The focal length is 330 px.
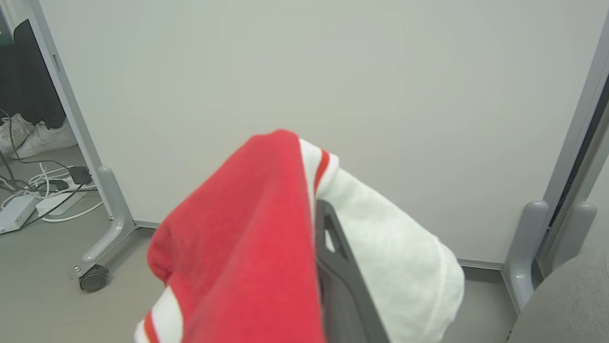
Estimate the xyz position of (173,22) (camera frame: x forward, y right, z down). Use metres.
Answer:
(0.581, -0.229, -0.260)

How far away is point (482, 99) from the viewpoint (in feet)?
1.68

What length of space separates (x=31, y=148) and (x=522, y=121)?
6.028 ft

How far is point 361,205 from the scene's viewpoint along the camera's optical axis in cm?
11.1

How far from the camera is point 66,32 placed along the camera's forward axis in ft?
2.11

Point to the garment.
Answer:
(247, 276)

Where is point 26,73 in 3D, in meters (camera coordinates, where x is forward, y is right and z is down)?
(1.445, -1.244, -0.438)

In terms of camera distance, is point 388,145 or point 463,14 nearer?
point 463,14

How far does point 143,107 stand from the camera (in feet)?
2.24

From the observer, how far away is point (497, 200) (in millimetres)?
588

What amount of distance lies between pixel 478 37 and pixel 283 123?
0.34 m

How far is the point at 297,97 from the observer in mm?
590

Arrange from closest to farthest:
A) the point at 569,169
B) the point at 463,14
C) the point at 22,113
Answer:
1. the point at 463,14
2. the point at 569,169
3. the point at 22,113

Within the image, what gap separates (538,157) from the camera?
1.745 feet

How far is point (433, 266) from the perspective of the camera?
111mm

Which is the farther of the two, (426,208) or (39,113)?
(39,113)

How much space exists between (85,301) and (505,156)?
94.0cm

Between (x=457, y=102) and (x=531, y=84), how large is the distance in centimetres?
10.8
